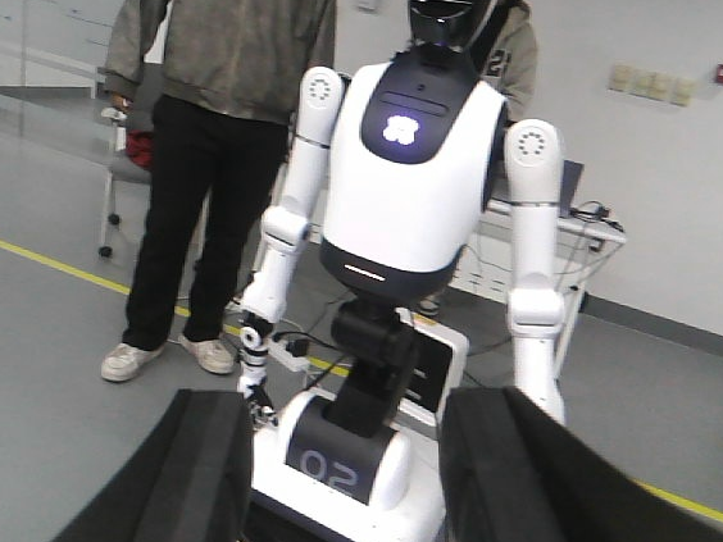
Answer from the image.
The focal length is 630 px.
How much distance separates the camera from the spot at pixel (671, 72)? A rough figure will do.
about 3.4 metres

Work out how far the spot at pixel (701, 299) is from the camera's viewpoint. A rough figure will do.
about 3.7 metres

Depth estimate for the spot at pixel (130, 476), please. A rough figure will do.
about 0.1 metres

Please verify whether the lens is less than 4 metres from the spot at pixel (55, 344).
yes

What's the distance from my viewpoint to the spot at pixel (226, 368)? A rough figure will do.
about 2.3 metres

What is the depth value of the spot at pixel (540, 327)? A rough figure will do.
about 1.2 metres

